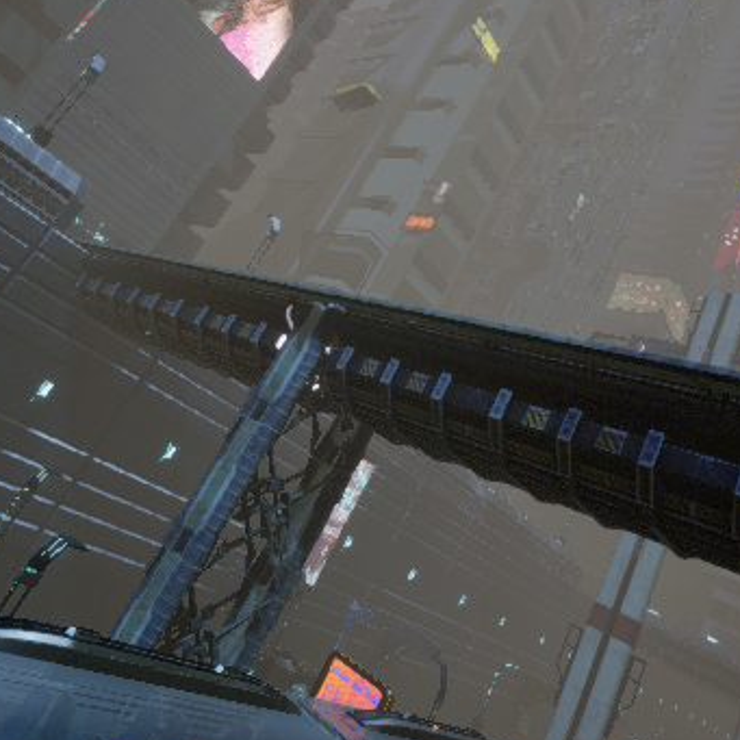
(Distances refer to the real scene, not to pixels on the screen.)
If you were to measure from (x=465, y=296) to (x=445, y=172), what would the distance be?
746 inches

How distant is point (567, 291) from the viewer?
7306 centimetres

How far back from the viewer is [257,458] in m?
14.9

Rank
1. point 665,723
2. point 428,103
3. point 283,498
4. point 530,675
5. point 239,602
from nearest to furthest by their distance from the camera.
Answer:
point 283,498 < point 239,602 < point 530,675 < point 428,103 < point 665,723

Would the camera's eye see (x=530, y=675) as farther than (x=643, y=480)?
Yes

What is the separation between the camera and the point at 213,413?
30.0 metres

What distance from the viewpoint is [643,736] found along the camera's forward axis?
7213 cm

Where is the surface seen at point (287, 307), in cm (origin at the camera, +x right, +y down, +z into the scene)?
(-185, -156, 1634)

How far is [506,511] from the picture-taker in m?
48.2

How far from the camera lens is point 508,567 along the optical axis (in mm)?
48503

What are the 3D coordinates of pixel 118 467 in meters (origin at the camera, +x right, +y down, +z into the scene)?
(-9.43, 3.49, 28.01)

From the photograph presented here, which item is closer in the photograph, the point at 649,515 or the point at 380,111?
the point at 649,515

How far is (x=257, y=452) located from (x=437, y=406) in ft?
14.2

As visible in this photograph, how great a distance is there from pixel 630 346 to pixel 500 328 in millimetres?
29725

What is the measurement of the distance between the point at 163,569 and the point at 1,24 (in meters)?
31.1

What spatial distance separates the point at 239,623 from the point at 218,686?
160 inches

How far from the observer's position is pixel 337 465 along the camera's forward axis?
55.7 feet

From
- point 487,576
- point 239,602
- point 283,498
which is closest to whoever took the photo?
point 283,498

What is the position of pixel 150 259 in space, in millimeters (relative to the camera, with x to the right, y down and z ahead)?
(-6584, -3498, 21496)

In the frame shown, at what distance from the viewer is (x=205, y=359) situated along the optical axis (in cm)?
1996

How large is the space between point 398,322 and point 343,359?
54.2 inches

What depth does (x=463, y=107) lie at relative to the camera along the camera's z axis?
6423cm

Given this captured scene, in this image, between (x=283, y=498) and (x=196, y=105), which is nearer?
(x=283, y=498)
